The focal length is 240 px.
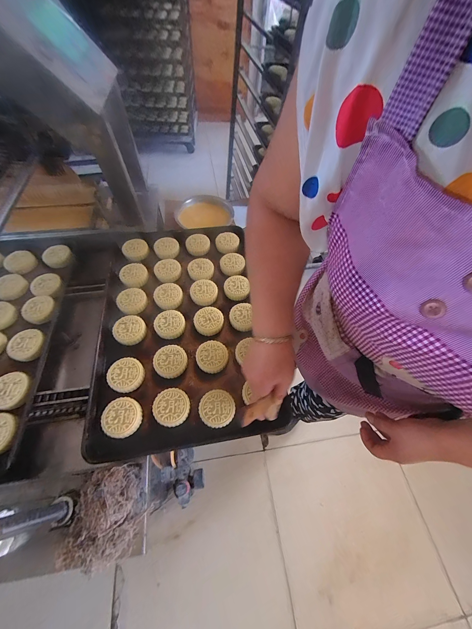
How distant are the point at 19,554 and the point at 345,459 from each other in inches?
43.74

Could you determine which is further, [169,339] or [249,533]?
[249,533]

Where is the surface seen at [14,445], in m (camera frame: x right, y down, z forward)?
(-0.408, 0.241, 0.434)

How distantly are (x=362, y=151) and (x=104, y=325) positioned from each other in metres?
0.590

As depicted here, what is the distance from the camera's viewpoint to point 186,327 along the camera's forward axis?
58.8cm

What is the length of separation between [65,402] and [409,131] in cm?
65.4

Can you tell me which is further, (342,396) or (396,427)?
(342,396)

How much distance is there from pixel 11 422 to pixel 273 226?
1.945 ft

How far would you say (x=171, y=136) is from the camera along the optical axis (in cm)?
229.9

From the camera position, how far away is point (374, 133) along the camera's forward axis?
0.171m

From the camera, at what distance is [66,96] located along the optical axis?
0.634m

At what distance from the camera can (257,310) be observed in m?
0.387

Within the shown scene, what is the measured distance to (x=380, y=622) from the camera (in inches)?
31.53

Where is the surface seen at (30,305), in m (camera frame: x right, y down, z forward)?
(-0.504, -0.023, 0.579)

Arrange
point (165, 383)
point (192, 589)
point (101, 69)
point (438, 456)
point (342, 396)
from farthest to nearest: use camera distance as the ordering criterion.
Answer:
1. point (192, 589)
2. point (101, 69)
3. point (342, 396)
4. point (165, 383)
5. point (438, 456)

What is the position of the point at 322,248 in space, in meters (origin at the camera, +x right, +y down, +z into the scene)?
(0.118, -0.090, 0.321)

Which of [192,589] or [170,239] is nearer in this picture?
[170,239]

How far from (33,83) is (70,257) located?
0.420 metres

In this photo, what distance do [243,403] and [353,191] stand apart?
41.8 centimetres

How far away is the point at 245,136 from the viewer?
1559mm

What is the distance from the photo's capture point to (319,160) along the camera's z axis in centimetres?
21.5

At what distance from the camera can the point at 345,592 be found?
84.0cm

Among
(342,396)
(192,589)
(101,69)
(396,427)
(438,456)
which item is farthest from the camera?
(192,589)
